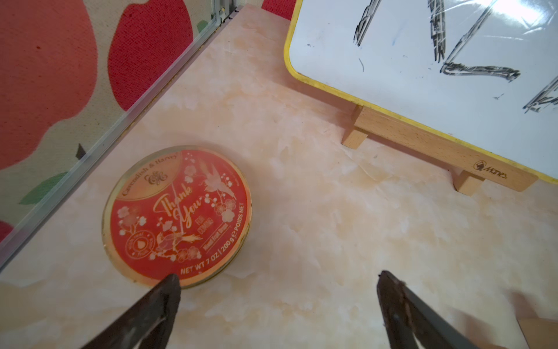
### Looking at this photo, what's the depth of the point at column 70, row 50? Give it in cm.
18.1cm

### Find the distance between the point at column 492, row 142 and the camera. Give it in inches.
8.2in

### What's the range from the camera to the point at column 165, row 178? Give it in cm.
14.8cm

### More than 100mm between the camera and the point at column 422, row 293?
yep

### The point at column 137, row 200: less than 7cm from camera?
nope

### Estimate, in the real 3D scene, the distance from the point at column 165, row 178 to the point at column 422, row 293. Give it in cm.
24.7cm

